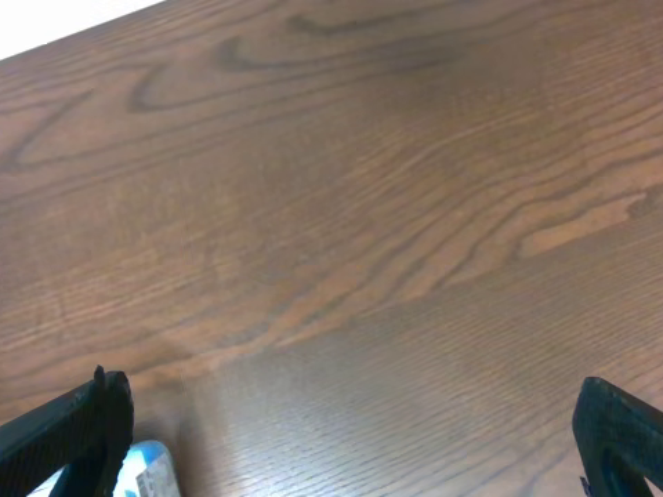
[request] What depth does the camera see the spot at (539, 193) at?
[reply] 15.0 inches
[request] The spot at (152, 476) — depth?
[reply] 13.7 inches
[request] Give an estimate of the distance between the spot at (142, 61) and the spot at (319, 57).
[reply] 6.7 inches
[request] Taking depth into account, what's the distance between the spot at (428, 372) and the spot at (231, 276)?
[reply] 7.4 inches
[request] Depth ordering question: the spot at (428, 372) in front of the spot at (142, 61) relative to the camera? True or false?
[reply] true
[request] Estimate how far the spot at (649, 21) lies from the spot at (539, 193) in the physical scene.
[reply] 7.7 inches
[request] How far does the camera sit from the spot at (649, 21)?
[reply] 15.5 inches
